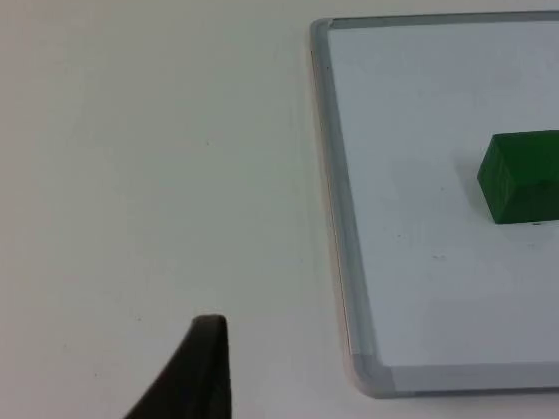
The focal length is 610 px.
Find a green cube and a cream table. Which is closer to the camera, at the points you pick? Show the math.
Green cube: pixel (521, 178), depth ≈ 42.1 cm
Cream table: pixel (120, 139), depth ≈ 53.0 cm
Depths: 42.1 < 53.0
Closer to the camera: green cube
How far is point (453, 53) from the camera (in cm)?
59.3
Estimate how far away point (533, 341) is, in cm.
40.2
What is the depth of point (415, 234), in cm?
45.8
